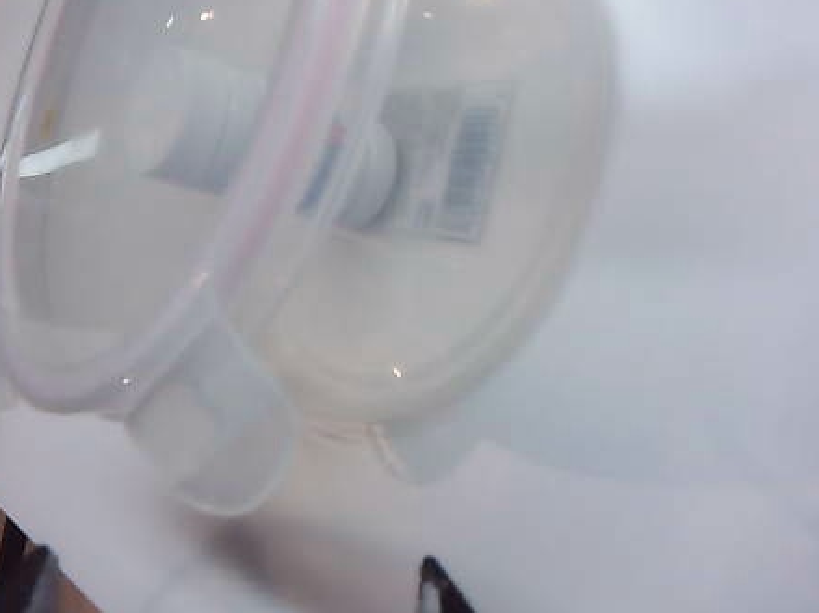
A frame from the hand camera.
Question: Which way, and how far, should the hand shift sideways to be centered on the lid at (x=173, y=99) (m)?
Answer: Maybe 0.027m to the left.

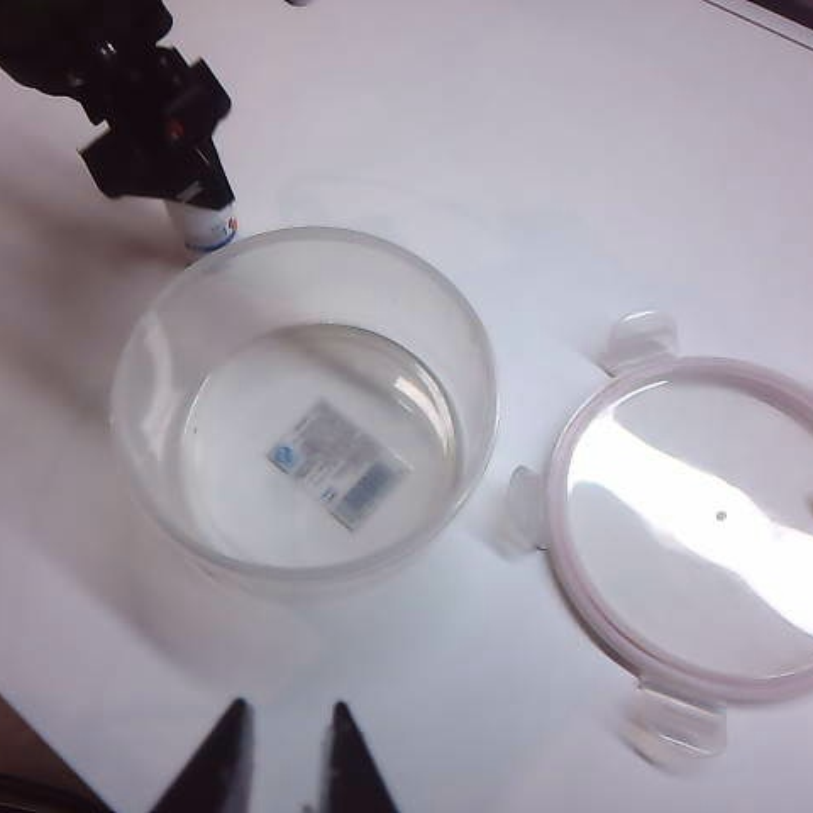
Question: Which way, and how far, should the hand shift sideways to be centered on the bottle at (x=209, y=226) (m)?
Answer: Maybe 0.072m to the left.

